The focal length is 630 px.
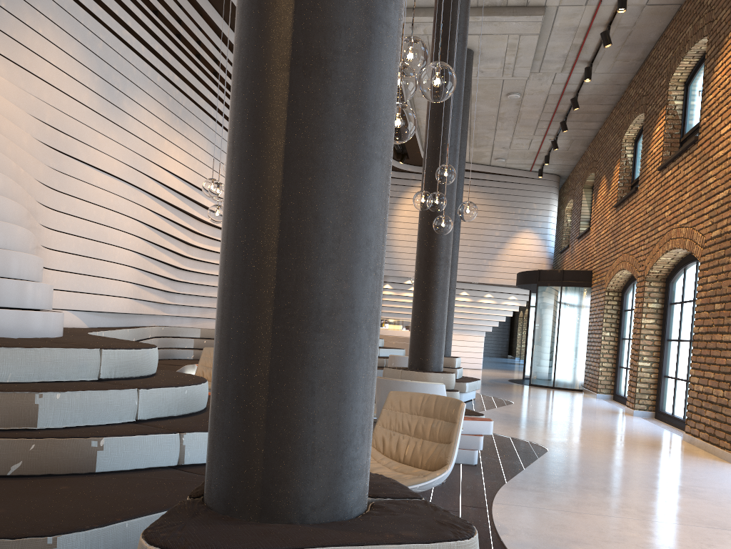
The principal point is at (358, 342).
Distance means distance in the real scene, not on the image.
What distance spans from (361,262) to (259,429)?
0.40 m

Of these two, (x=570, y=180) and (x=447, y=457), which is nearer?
(x=447, y=457)

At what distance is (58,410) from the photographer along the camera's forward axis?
287 cm

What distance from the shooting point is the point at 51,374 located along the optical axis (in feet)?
10.2

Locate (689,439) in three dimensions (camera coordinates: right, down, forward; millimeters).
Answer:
(3999, 1171, 7587)

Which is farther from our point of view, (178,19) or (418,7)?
(418,7)

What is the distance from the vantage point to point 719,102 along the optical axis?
753 centimetres

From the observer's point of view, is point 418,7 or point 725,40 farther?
point 418,7

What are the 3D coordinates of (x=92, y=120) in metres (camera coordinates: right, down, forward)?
(-2.62, -2.19, 6.21)

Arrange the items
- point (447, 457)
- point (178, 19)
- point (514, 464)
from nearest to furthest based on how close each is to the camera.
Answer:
point (447, 457), point (514, 464), point (178, 19)

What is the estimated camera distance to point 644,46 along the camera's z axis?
10.5 m

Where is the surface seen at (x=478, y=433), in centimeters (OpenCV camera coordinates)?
(107, 80, 557)

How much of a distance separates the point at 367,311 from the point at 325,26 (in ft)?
1.90

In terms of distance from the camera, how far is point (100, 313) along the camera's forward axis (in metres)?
6.79

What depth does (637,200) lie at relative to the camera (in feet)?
35.7

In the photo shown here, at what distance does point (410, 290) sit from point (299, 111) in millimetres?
18445

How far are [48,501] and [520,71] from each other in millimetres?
11506

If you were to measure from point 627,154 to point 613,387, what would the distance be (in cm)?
463

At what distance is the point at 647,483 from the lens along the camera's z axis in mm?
5183

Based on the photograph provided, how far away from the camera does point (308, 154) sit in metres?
1.26

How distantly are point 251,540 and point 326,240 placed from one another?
60cm

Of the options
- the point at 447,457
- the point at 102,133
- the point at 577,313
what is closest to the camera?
the point at 447,457

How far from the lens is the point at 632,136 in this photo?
40.2 ft
